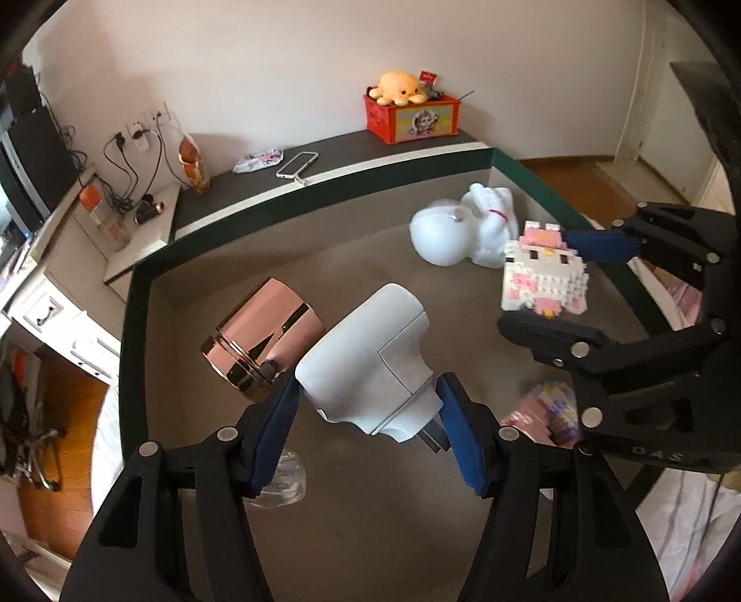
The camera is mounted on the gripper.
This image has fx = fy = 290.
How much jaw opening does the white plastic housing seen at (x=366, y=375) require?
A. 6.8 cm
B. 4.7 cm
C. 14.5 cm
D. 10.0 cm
B.
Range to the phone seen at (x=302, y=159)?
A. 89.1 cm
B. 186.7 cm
A.
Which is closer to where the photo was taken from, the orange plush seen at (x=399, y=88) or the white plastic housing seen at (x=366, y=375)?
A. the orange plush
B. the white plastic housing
B.
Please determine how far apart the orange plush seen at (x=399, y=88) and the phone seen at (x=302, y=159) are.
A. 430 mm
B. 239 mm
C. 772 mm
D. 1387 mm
A.
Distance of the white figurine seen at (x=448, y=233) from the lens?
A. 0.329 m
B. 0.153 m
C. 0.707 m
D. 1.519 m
B.
